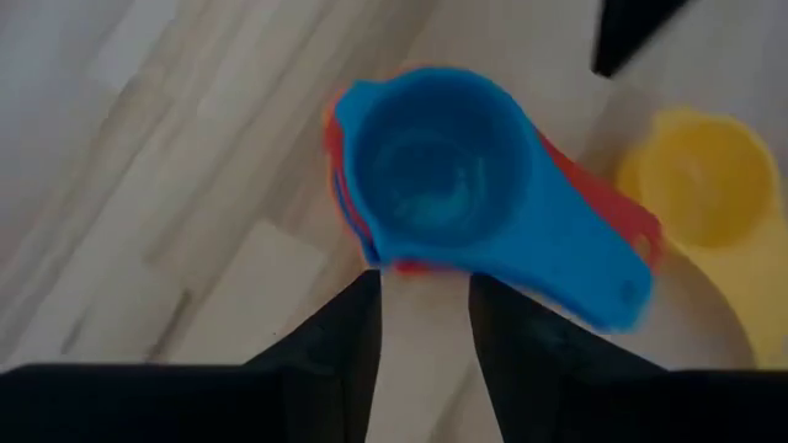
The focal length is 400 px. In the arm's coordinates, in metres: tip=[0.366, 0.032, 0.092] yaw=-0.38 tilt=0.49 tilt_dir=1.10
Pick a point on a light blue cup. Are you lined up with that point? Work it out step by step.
Light blue cup: pixel (469, 204)
Where the gripper would land: (407, 289)
Gap right in the picture ≈ 0.022 m
Gap up in the picture ≈ 0.035 m
Picture right, in the arm's axes = (cos(yaw), sin(yaw)) = (cos(-0.38), sin(-0.38)) = (0.929, -0.371)
Picture up, in the arm's axes = (-sin(yaw), cos(yaw)) = (0.371, 0.929)
Move = gap right × picture right + gap up × picture up = 0.022 × (0.929, -0.371) + 0.035 × (0.371, 0.929) = (0.033, 0.024) m
New position = tip + move = (0.366, 0.032) + (0.033, 0.024) = (0.399, 0.056) m
Length of the move = √(0.033² + 0.024²) = 0.041 m
Lined up (within 0.02 m)? 0.041 ≥ 0.02, so no
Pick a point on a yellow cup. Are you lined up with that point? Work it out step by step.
Yellow cup: pixel (698, 174)
Where the gripper would land: (407, 289)
Gap right in the picture ≈ 0.153 m
Gap up in the picture ≈ 0.060 m
Picture right, in the arm's axes = (cos(yaw), sin(yaw)) = (cos(-0.38), sin(-0.38)) = (0.929, -0.371)
Picture up, in the arm's axes = (-sin(yaw), cos(yaw)) = (0.371, 0.929)
Move = gap right × picture right + gap up × picture up = 0.153 × (0.929, -0.371) + 0.060 × (0.371, 0.929) = (0.164, -0.001) m
New position = tip + move = (0.366, 0.032) + (0.164, -0.001) = (0.530, 0.031) m
Length of the move = √(0.164² + (-0.001)²) = 0.164 m
Lined up (within 0.02 m)? 0.164 ≥ 0.02, so no
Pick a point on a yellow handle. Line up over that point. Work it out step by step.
Yellow handle: pixel (745, 268)
Where the gripper would land: (407, 289)
Gap right in the picture ≈ 0.152 m
Gap up in the picture ≈ 0.009 m
Picture right, in the arm's axes = (cos(yaw), sin(yaw)) = (cos(-0.38), sin(-0.38)) = (0.929, -0.371)
Picture up, in the arm's axes = (-sin(yaw), cos(yaw)) = (0.371, 0.929)
Move = gap right × picture right + gap up × picture up = 0.152 × (0.929, -0.371) + 0.009 × (0.371, 0.929) = (0.145, -0.048) m
New position = tip + move = (0.366, 0.032) + (0.145, -0.048) = (0.511, -0.016) m
Length of the move = √(0.145² + (-0.048)²) = 0.153 m
Lined up already (within 0.02 m)? 0.153 ≥ 0.02, so no
